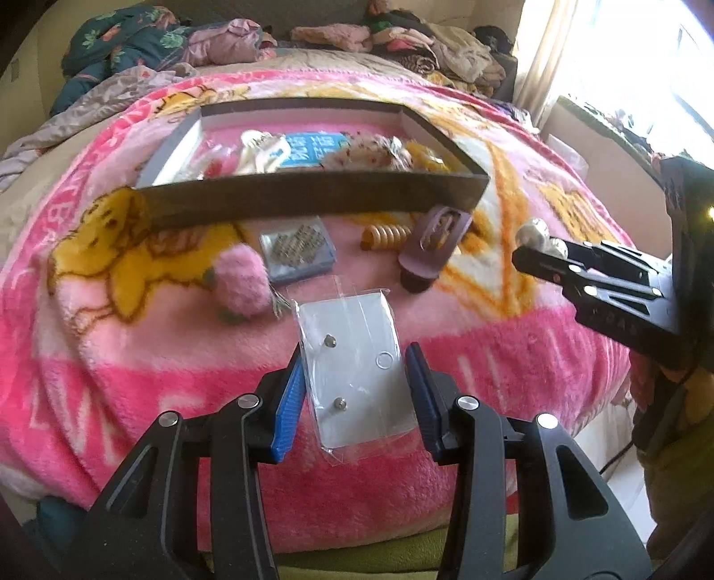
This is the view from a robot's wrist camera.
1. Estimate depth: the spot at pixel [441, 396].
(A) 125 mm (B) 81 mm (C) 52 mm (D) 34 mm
(B)
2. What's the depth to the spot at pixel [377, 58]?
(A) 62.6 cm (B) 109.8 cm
(B)
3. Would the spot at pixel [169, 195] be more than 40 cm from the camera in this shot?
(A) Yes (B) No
(B)
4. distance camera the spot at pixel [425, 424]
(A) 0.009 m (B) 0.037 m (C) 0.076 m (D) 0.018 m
(C)
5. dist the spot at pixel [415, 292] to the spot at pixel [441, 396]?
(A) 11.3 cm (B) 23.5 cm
(A)
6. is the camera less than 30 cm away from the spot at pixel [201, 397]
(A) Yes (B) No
(A)
